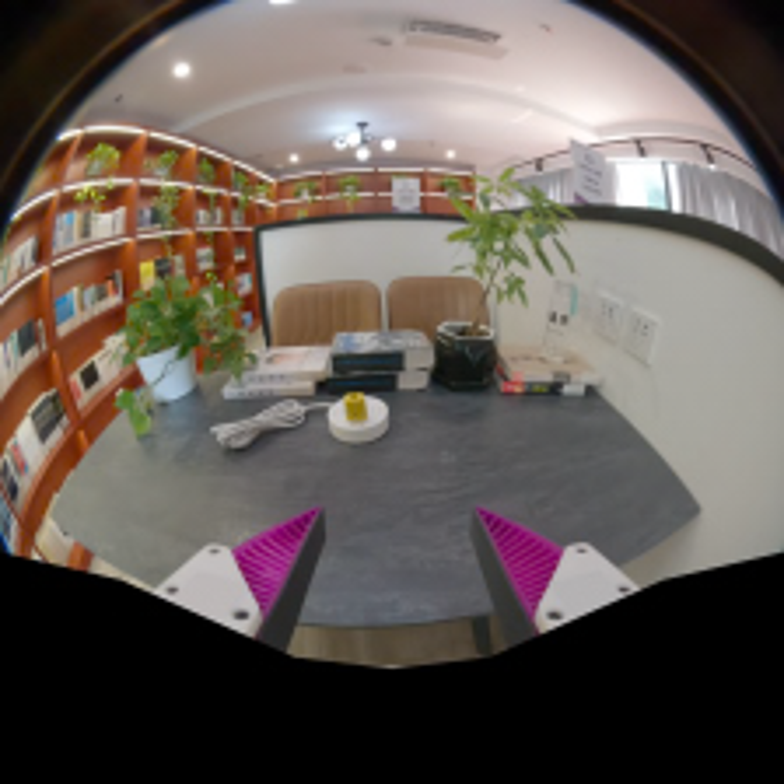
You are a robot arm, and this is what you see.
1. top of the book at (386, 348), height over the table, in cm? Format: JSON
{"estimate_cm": 8.6}
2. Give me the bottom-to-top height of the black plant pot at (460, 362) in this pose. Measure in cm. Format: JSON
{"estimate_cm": 11.1}
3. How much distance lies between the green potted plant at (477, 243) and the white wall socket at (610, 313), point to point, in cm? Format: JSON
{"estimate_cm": 33.7}
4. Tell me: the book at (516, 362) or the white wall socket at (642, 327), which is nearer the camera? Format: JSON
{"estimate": "white wall socket"}
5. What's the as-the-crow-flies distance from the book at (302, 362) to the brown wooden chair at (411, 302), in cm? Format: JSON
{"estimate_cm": 61.4}
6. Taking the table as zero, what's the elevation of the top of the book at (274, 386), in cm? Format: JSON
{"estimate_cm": 3.4}
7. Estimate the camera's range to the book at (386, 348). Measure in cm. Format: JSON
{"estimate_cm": 60.7}
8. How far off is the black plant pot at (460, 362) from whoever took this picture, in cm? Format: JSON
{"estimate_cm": 59.3}
